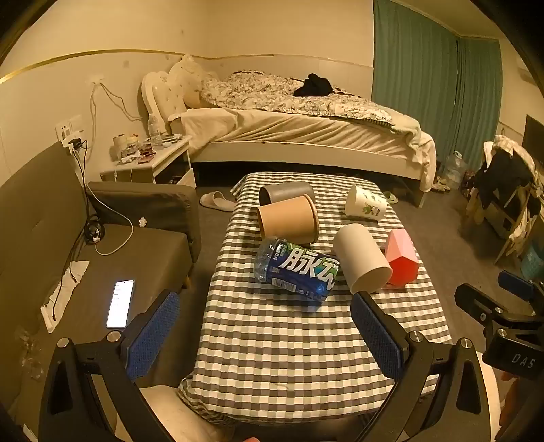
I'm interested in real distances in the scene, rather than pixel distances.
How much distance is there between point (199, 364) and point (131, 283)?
444mm

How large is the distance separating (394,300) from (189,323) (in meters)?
0.754

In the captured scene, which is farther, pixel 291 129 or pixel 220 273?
pixel 291 129

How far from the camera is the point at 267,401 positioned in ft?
0.602

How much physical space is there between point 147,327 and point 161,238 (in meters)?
0.697

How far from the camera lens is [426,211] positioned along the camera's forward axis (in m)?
1.371

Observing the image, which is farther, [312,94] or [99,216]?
[312,94]

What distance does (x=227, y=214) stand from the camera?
1308mm

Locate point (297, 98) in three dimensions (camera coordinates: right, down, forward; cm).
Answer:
(23.7, -95.1, 125.3)

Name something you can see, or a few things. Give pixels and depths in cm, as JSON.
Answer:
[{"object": "dark sofa", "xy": [102, 244], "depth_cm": 65.2}, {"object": "grey cup", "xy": [286, 192], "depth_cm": 39.8}, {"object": "bed", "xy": [306, 125], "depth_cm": 116.8}, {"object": "lit phone", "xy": [120, 303], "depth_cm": 47.0}]

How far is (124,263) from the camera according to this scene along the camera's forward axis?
23.36 inches

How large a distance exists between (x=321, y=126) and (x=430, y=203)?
50.22 inches

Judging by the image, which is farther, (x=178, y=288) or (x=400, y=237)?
(x=178, y=288)

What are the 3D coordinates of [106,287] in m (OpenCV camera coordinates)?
(-0.501, 0.175, 0.512)

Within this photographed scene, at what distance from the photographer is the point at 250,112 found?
118.8 centimetres

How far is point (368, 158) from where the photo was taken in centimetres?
122.3

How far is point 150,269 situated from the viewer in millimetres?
585

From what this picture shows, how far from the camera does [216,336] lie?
24.8 cm
